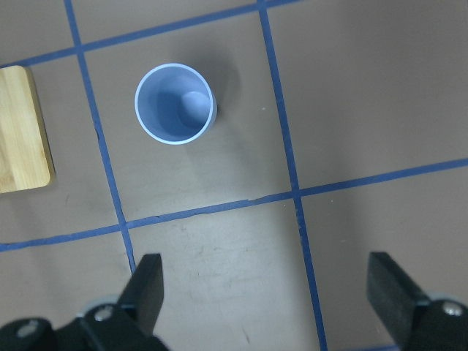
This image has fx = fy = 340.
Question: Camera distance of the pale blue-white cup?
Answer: 0.442 m

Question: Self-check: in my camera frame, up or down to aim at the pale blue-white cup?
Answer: up

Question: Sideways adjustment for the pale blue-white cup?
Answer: 0.100 m to the left

